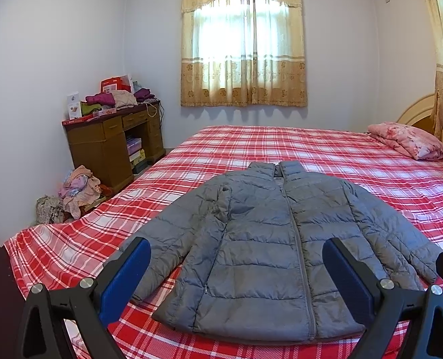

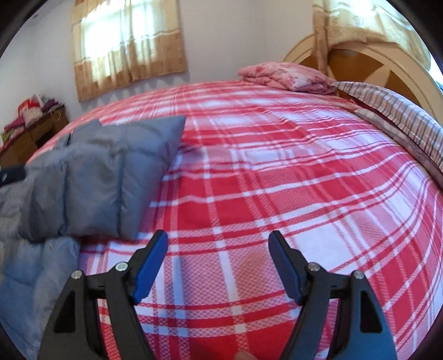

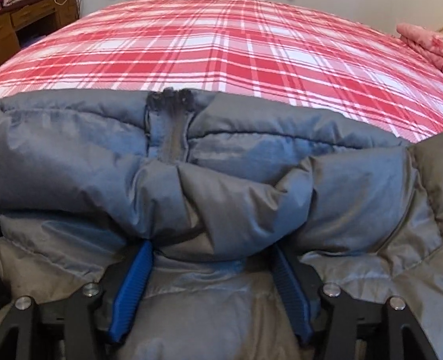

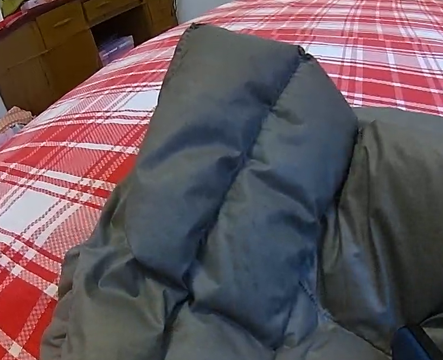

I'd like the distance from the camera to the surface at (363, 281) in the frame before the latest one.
It's about 91 mm away.

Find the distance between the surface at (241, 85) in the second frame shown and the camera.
That's 857 mm.

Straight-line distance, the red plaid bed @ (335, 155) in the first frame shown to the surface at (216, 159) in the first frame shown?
It comes to 630 mm.

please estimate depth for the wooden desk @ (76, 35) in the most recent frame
About 1443 mm.

